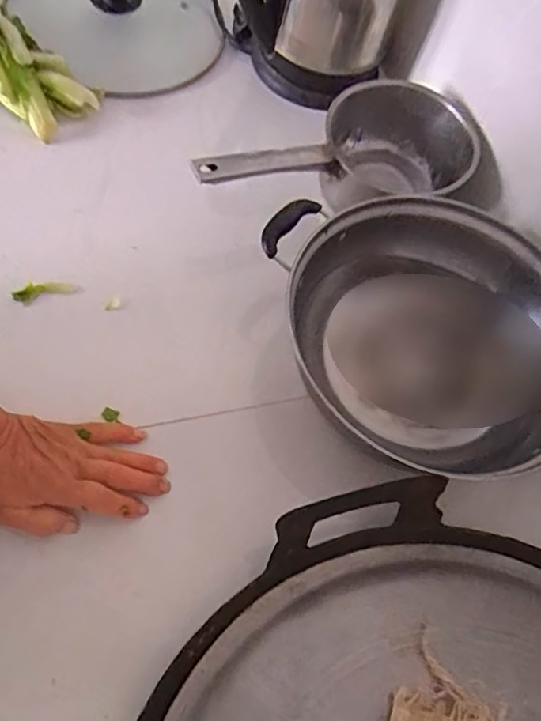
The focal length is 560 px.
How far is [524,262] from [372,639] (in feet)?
1.169

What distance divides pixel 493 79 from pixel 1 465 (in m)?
0.582

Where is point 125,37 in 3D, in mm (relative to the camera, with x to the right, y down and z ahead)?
(-172, -375, 689)

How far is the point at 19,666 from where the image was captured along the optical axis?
38.2 cm

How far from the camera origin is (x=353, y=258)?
1.822 feet

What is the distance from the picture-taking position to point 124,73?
0.701 meters

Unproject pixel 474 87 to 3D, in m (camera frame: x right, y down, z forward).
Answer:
(0.209, -0.278, 0.628)

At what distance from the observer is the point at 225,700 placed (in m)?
0.358

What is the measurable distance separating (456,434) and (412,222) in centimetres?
20.3

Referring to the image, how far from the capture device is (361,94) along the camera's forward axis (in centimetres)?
62.2

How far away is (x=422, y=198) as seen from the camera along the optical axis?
0.542m

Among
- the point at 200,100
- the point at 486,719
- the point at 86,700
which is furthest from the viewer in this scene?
the point at 200,100

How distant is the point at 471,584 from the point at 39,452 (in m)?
0.341

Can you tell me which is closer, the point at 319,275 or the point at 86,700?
the point at 86,700

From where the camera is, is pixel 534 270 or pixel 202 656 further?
pixel 534 270

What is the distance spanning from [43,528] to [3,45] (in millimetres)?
487

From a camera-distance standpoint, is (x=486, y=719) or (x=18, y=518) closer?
(x=486, y=719)

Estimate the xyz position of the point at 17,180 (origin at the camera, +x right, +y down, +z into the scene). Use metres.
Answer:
(-0.258, -0.180, 0.573)

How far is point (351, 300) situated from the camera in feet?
1.819

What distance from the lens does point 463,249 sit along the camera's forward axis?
1.817ft

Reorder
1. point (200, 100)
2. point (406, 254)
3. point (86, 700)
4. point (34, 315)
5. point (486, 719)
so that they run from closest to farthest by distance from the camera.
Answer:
point (486, 719), point (86, 700), point (34, 315), point (406, 254), point (200, 100)

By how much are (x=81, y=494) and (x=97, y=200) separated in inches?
12.33

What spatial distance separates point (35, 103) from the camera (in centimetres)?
58.7
